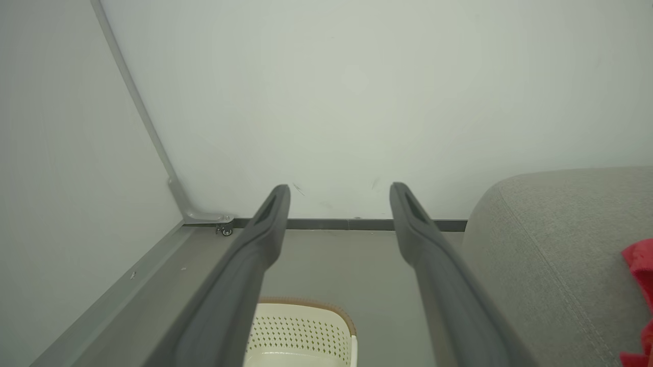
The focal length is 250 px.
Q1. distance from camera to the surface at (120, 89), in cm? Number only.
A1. 81.7

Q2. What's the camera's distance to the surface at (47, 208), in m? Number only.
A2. 0.609

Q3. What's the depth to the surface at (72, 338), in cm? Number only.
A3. 64.5

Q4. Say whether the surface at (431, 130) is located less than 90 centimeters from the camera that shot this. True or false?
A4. true

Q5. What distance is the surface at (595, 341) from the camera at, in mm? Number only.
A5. 231

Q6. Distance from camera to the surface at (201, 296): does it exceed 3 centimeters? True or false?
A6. true

